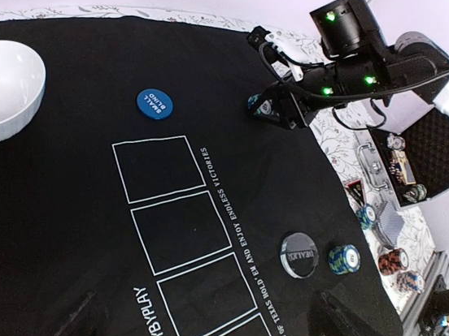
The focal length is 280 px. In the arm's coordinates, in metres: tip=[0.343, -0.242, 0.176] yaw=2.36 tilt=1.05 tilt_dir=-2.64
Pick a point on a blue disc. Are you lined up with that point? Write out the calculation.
Blue disc: pixel (155, 104)
Going straight down, the gripper lands at: (127, 310)
Offset right in the picture ~ 0.004 m
Offset up in the picture ~ 0.245 m
Picture right, in the arm's axes = (cos(yaw), sin(yaw)) = (cos(2.36), sin(2.36)) = (-0.710, 0.704)
Picture up, in the arm's axes = (-sin(yaw), cos(yaw)) = (-0.704, -0.710)
Move = offset right * picture right + offset up * picture up = 0.004 * (-0.710, 0.704) + 0.245 * (-0.704, -0.710) = (-0.175, -0.171) m
Goal = tip + move = (0.343, -0.242) + (-0.175, -0.171) = (0.168, -0.413) m
Distance to move = sqrt((-0.175)**2 + (-0.171)**2) = 0.245 m
Lined up (within 0.02 m)? 0.245 >= 0.02, so no
